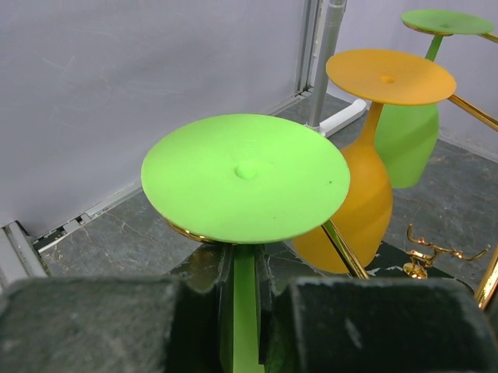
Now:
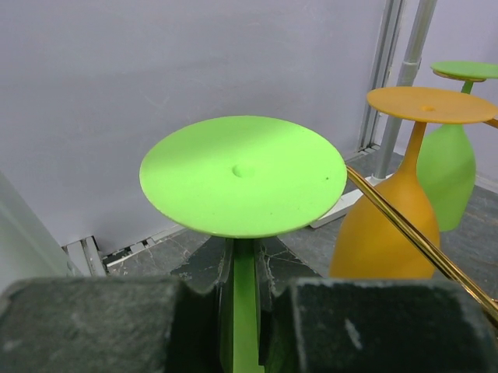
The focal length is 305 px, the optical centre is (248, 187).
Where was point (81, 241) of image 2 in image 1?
[3, 228]
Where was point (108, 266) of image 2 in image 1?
[40, 251]
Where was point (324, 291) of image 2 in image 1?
on the gripper
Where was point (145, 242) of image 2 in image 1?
[79, 219]
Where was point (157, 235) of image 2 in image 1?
[92, 209]
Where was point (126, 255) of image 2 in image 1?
[60, 236]
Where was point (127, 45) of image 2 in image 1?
out of view
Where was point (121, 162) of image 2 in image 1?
[31, 137]
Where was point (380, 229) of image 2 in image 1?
hidden
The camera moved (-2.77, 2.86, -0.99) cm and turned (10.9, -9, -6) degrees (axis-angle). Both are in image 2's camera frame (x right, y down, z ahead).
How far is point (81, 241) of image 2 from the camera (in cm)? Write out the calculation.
In image 1: (3, 228)
Lens distortion: small
Without the rotation = (3, 228) rotated by (-10.9, 9, 6) degrees = (61, 259)
Parallax in x = 61 - 81 = -20 px
Pixels from centre = 61 - 248 = -187 px
Depth = (focal length · move right - pixels from centre · move ahead) / parallax = (305 · (-2.77) - (-187) · (-0.99)) / (-20) = (-844.85 - 185.13) / (-20) = -1029.98 / (-20) = 51.5 cm
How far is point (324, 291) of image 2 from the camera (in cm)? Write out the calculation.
In image 1: it moves with the camera, so can't triangulate
Estimated depth ≈ 3.4 cm
